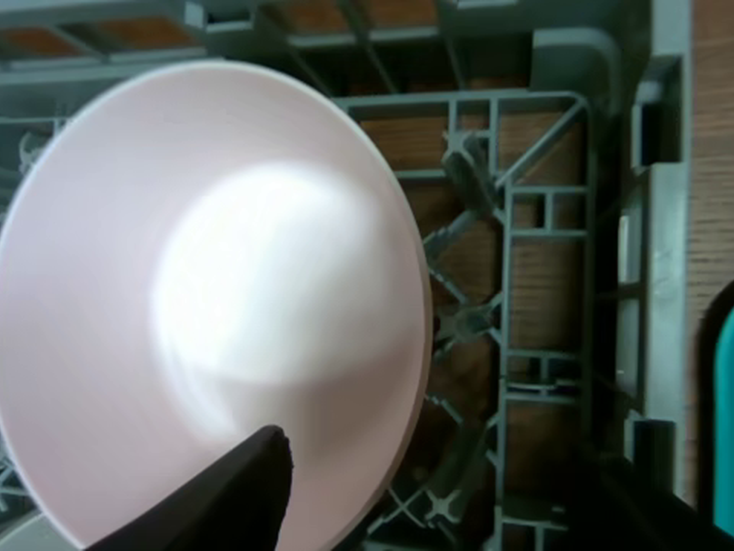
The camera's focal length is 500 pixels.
The camera is separated from the grey dish crate at pixel (551, 230) by 21 cm.
To bring the tool in line with the grey dish crate at pixel (551, 230), nudge it right.
